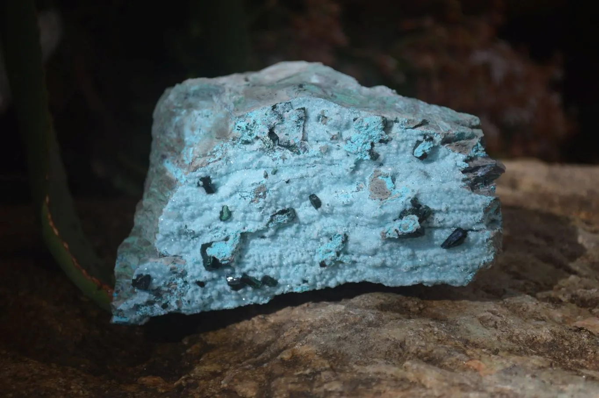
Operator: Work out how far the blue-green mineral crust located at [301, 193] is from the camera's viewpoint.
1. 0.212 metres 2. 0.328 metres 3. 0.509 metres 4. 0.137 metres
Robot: 1.
